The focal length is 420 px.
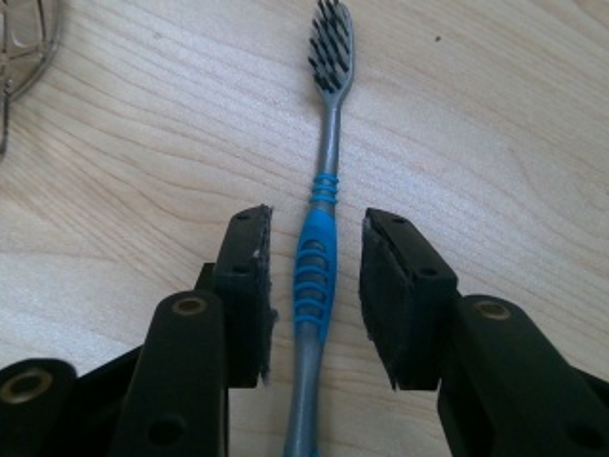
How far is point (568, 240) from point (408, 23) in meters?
0.09

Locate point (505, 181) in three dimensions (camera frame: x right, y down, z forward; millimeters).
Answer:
(67, -16, 142)

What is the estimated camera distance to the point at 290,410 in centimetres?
12.4

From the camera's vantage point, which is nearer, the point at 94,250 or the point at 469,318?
the point at 469,318

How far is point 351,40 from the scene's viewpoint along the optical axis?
0.445ft

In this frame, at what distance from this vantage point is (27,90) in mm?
129

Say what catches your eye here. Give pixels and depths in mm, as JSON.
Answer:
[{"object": "blue-and-grey toothbrush", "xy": [314, 265], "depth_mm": 121}]

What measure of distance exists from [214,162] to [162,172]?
17mm

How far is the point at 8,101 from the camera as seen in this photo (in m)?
0.12

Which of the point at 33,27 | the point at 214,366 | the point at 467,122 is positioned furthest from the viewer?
the point at 467,122

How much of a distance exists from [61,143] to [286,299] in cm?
8.8

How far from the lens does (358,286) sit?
13.1 cm

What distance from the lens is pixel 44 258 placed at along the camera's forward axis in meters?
0.12

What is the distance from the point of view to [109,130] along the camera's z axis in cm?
13.1

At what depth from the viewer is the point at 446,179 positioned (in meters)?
0.14

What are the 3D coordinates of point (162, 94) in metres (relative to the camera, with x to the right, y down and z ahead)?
(-0.047, -0.044, 0.133)

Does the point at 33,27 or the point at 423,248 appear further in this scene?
the point at 33,27
